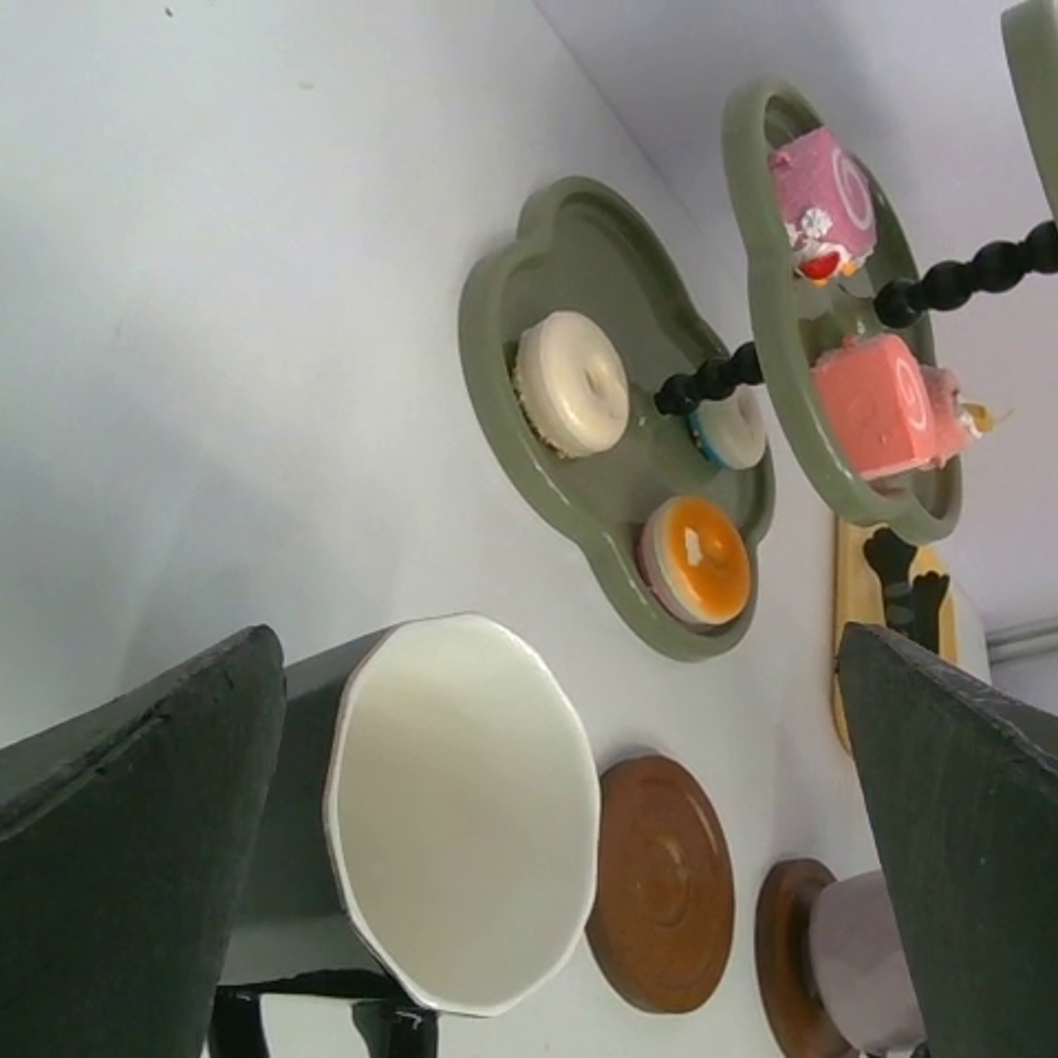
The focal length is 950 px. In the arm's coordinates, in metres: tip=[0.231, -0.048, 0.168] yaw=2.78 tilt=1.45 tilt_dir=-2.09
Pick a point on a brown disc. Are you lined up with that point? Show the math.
Brown disc: pixel (660, 931)
Where the gripper would land if lowered straight down: (331, 716)
Offset right in the picture ≈ 0.261 m
Offset up in the picture ≈ -0.012 m
Picture right, in the arm's axes = (cos(yaw), sin(yaw)) = (cos(2.78), sin(2.78)) = (-0.935, 0.354)
Picture up, in the arm's axes = (-sin(yaw), cos(yaw)) = (-0.354, -0.935)
Move = offset right × picture right + offset up × picture up = 0.261 × (-0.935, 0.354) + (-0.012) × (-0.354, -0.935) = (-0.240, 0.104) m
Goal = tip + move = (0.231, -0.048) + (-0.240, 0.104) = (-0.009, 0.056) m
Length of the move = √((-0.240)² + 0.104²) = 0.262 m
Lined up (within 0.02 m)? 0.262 ≥ 0.02, so no
